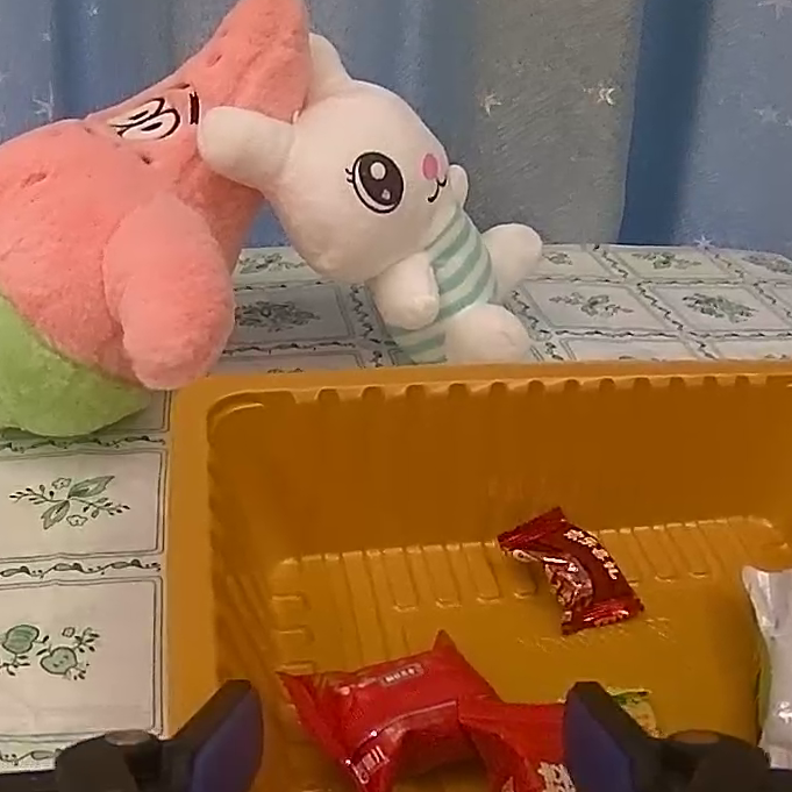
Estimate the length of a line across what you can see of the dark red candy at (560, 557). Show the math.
Physical span ≈ 5.1 cm
Edges: (531, 518), (610, 625)
Apparent span = √((610 − 531)² + (625 − 518)²) = 133 px
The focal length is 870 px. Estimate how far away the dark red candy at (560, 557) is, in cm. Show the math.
Depth = focal length × physical span ÷ apparent span = 870 × 5.1 ÷ 133 = 33.4 cm
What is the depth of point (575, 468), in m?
0.332
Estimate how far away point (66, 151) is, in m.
0.340
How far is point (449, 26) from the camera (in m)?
0.614
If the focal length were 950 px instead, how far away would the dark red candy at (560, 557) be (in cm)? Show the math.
Depth = focal length × physical span ÷ apparent span = 950 × 5.1 ÷ 133 = 36.4 cm
